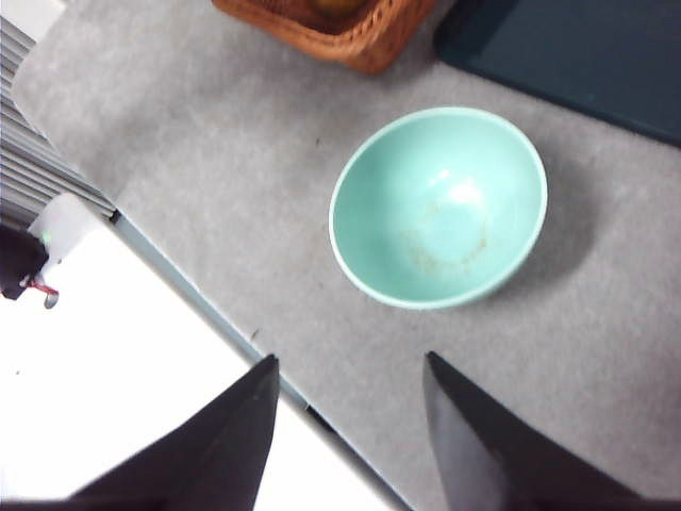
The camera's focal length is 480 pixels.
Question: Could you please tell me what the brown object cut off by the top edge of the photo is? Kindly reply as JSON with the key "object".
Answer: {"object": "woven basket"}

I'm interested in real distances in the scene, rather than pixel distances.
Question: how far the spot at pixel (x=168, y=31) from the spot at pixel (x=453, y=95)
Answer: 34.3 cm

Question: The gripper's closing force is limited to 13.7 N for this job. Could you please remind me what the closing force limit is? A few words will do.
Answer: 13.7 N

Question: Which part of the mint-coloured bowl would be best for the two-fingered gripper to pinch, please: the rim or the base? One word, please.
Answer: Rim

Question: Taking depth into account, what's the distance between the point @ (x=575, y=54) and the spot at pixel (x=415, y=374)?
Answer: 22.9 cm

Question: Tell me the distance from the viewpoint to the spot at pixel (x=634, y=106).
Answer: 28.5 cm

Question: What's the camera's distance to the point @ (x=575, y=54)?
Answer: 31.3 cm

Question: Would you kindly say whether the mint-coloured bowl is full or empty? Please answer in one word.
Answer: Empty

